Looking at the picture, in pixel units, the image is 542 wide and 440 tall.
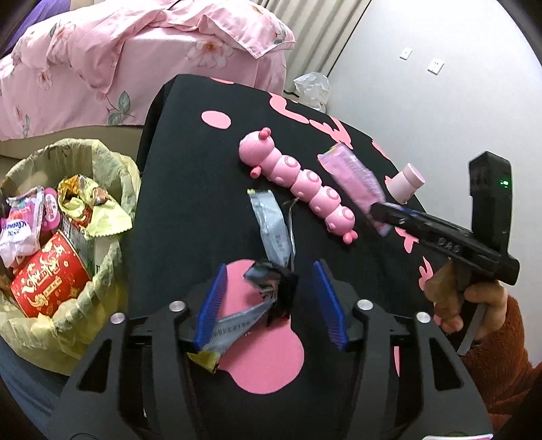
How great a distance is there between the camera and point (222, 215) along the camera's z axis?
0.513 feet

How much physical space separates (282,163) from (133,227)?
0.451 ft

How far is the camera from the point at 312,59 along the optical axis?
1.679 meters

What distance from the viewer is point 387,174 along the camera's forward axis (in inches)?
15.65

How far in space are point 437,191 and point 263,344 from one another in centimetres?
88.3

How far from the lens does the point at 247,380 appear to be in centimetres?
9.2

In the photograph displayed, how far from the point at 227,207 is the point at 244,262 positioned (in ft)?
0.156

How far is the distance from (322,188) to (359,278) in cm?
9.4

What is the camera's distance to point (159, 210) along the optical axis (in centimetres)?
13.6

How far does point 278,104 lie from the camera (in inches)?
13.76

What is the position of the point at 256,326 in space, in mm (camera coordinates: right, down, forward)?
(-7, 69, 116)

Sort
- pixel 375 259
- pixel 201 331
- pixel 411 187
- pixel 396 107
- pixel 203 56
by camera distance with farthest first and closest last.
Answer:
pixel 396 107, pixel 203 56, pixel 411 187, pixel 375 259, pixel 201 331

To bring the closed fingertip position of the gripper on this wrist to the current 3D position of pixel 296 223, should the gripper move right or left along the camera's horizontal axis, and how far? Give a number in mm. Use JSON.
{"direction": "right", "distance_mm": 25}

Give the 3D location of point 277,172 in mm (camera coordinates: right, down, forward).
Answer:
(8, -40, 190)

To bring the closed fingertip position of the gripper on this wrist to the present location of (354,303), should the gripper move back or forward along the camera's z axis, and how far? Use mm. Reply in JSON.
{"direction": "back", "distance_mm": 54}

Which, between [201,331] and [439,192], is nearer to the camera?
[201,331]

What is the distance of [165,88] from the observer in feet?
0.996

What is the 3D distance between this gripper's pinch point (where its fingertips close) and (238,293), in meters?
0.024

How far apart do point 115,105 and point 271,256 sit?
0.597 m

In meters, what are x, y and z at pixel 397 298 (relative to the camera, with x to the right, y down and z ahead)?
(0.143, 0.092, 0.186)

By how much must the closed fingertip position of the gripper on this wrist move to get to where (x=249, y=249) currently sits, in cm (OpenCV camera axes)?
(-1.4, -1.0, 1.8)

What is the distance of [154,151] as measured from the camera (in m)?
0.167

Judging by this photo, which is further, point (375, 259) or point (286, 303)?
point (375, 259)

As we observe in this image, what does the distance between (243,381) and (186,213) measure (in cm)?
12.0

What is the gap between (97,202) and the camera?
120 millimetres

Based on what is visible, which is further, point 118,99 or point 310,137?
point 118,99

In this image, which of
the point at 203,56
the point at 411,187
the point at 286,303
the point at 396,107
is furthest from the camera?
the point at 396,107
